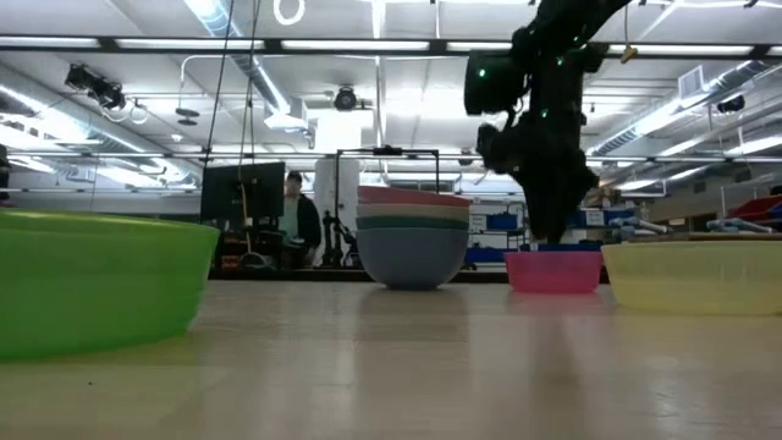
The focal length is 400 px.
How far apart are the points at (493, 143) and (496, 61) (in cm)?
12.2
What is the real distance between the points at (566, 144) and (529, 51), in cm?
12.3
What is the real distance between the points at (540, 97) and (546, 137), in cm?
9.9
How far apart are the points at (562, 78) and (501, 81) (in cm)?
6.4
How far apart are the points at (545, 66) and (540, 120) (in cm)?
6.1
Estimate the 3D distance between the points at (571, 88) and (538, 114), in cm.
4.2
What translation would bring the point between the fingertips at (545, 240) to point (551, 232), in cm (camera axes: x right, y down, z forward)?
1.2, -0.8, 1.3
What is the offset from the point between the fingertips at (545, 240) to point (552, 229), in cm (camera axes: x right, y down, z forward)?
1.3, -1.2, 1.3
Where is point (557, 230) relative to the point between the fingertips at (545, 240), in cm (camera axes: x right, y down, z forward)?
1.7, -1.1, 0.9
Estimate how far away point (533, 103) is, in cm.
44.7
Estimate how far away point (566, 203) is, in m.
0.45
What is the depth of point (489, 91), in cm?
45.7
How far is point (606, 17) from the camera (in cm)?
46.0
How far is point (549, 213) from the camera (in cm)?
41.5
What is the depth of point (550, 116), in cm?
42.9
